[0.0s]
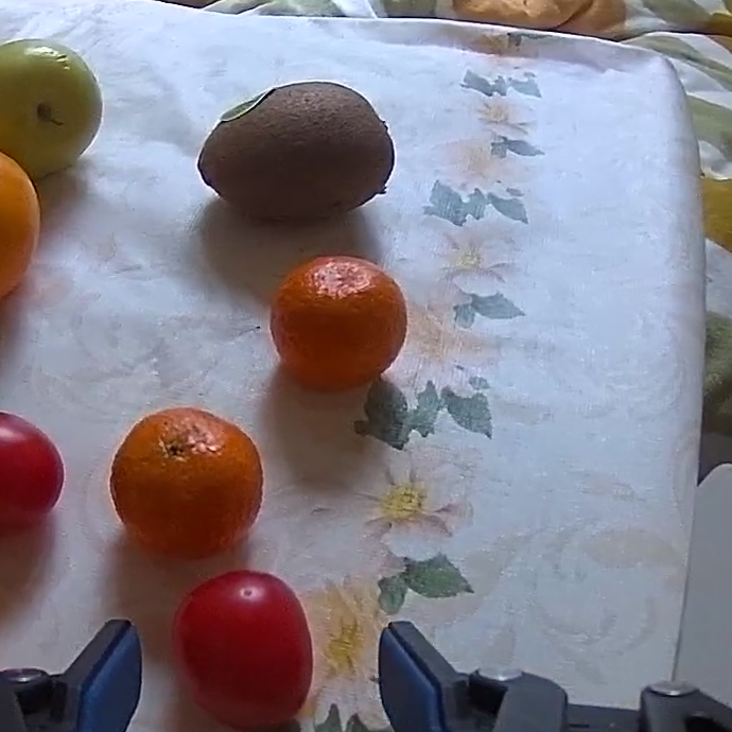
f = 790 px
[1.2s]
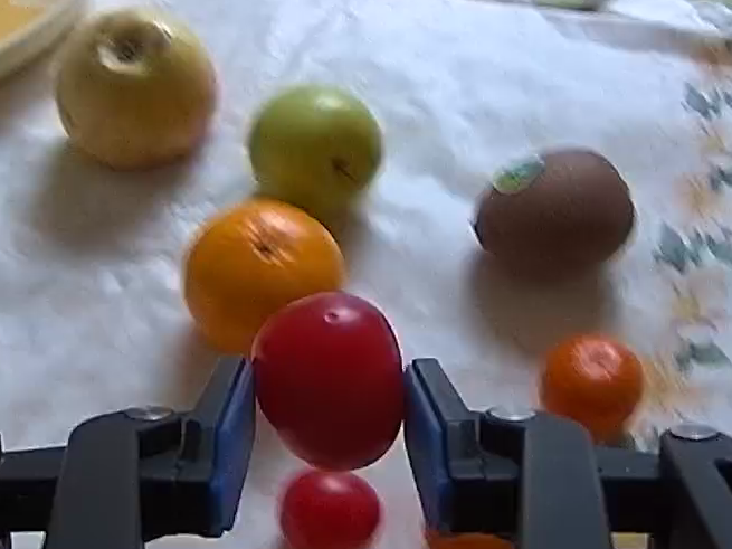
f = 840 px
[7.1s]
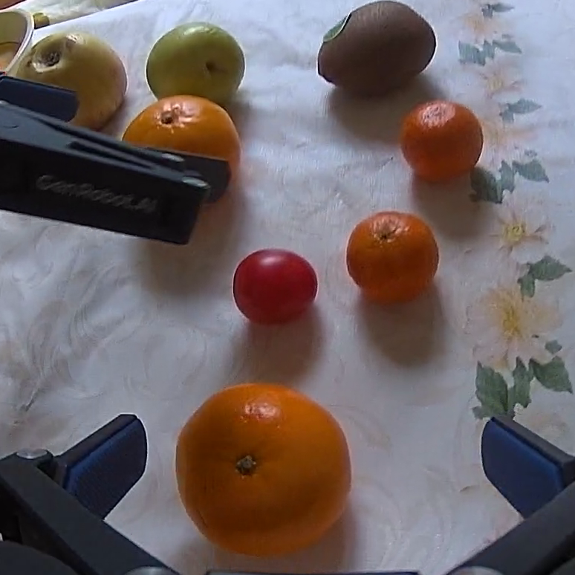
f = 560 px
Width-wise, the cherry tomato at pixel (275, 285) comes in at 33mm.
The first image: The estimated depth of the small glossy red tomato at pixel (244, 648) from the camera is 156mm.
